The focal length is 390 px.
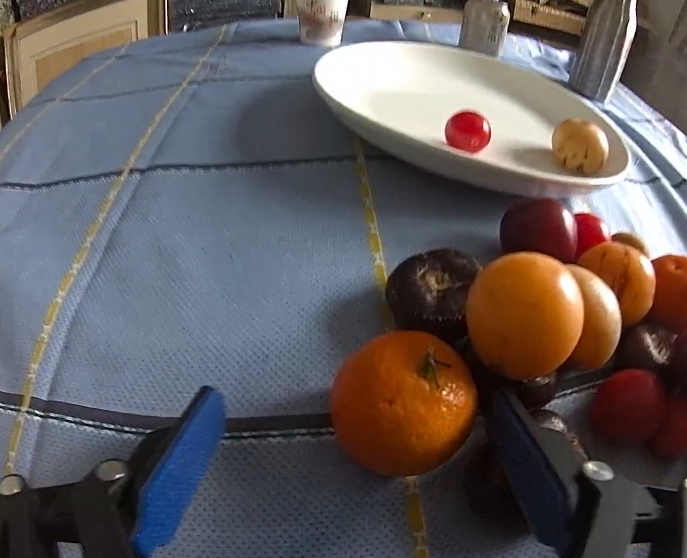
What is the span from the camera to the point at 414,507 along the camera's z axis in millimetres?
111

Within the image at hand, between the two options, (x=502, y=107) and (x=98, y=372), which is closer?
(x=98, y=372)

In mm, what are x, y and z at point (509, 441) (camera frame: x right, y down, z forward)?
(45, 44, 92)

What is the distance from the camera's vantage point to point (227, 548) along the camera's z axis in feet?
0.319

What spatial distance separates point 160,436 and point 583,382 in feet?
0.533

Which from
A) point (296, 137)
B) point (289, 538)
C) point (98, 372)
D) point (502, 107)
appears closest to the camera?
point (289, 538)

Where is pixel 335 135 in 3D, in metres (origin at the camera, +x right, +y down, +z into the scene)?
(-0.006, -0.101, 0.262)

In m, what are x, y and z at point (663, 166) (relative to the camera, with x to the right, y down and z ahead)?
(0.344, -0.126, 0.302)

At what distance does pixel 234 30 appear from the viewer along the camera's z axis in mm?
466

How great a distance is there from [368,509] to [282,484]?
0.096ft

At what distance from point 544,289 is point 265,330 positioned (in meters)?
0.106

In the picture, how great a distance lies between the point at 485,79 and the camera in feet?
1.127

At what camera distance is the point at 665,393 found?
0.114 m

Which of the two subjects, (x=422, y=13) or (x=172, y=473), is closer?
(x=172, y=473)

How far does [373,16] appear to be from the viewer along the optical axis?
1113 mm

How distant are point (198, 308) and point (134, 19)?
49.79 inches

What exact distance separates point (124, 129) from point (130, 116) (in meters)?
0.026

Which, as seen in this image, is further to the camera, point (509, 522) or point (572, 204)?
point (572, 204)

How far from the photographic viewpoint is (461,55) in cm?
34.7

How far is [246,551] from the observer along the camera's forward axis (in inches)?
3.83

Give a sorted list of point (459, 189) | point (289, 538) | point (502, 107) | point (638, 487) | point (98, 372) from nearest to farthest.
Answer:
point (638, 487), point (289, 538), point (98, 372), point (459, 189), point (502, 107)

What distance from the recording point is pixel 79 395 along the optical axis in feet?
0.415

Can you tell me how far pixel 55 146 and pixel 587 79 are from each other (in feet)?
2.055
